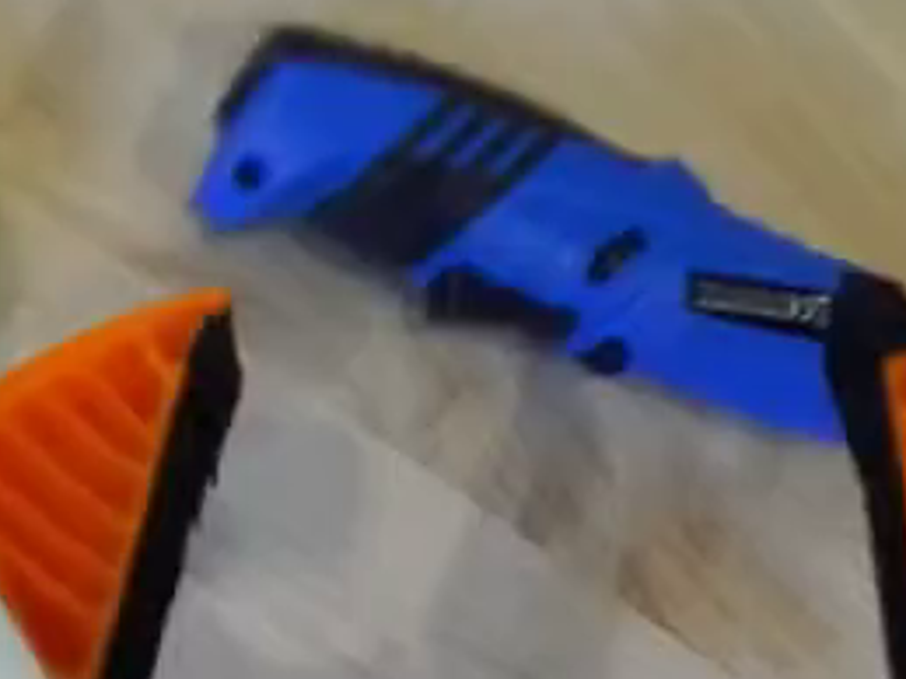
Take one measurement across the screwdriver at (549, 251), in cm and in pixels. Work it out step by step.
True span ≈ 4.5 cm
Endpoints: (520, 333), (590, 139)
Apparent span = √((590 − 520)² + (333 − 139)²) = 206 px
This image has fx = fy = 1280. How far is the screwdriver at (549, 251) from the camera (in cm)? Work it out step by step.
Depth = focal length × true span ÷ apparent span = 1280 × 4.5 ÷ 206 = 28.0 cm
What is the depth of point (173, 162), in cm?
27.2
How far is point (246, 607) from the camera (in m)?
0.270
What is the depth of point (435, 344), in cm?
30.0
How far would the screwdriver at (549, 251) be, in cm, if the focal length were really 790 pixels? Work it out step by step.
Depth = focal length × true span ÷ apparent span = 790 × 4.5 ÷ 206 = 17.3 cm
